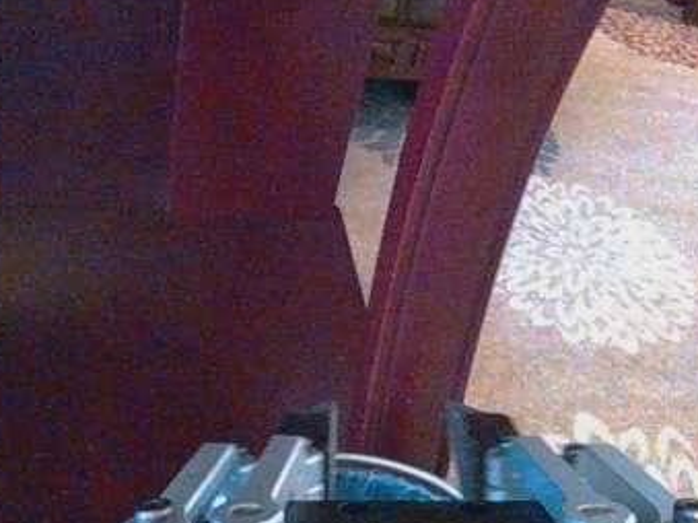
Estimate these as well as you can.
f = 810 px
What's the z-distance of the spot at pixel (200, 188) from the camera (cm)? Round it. It's roughly 84 cm from the lens.
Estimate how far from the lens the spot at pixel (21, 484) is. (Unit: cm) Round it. I'd estimate 61 cm.
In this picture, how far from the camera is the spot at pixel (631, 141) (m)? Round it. Around 1.29 m.
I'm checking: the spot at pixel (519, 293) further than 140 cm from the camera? no
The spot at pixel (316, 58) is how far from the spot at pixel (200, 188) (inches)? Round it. About 7 in, straight-line.
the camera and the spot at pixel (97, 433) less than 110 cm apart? yes
